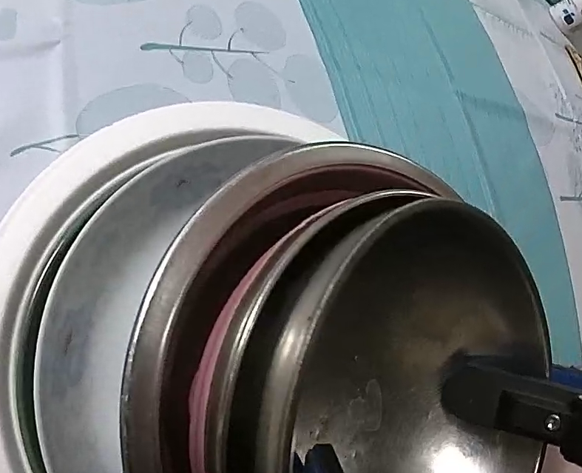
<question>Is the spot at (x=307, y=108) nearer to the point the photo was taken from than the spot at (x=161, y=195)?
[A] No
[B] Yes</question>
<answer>A</answer>
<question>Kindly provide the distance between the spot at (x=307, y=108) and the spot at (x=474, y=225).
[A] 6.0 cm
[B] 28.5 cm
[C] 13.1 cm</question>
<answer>C</answer>
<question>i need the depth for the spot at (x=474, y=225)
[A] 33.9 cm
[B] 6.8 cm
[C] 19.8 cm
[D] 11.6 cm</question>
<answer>D</answer>
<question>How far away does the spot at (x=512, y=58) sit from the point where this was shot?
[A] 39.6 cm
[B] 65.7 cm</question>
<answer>A</answer>
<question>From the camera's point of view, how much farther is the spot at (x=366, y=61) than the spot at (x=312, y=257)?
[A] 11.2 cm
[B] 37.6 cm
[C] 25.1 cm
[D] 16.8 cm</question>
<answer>D</answer>
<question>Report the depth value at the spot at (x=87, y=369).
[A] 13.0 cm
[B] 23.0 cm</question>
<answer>A</answer>
